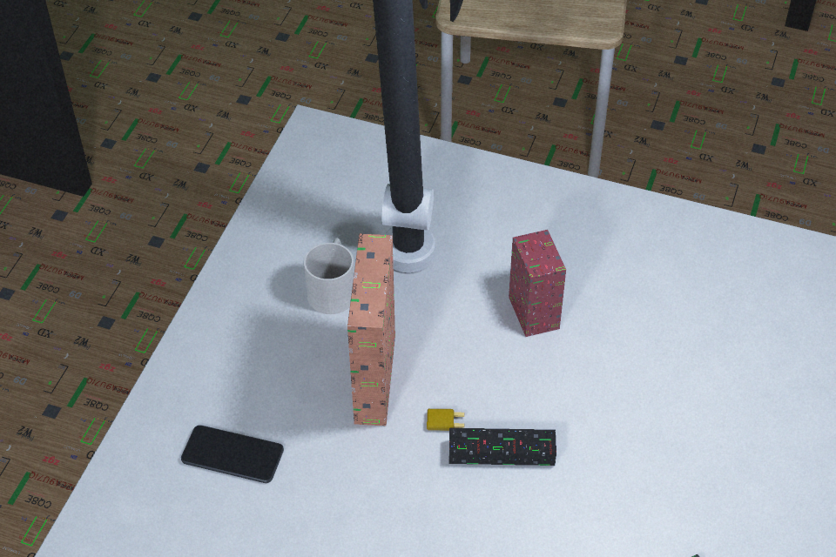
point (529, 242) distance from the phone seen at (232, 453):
0.61 metres
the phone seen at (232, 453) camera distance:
2.43 metres
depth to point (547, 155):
3.82 metres
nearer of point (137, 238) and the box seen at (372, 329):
The box seen at (372, 329)
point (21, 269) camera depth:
3.58 metres
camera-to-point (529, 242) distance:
2.51 metres
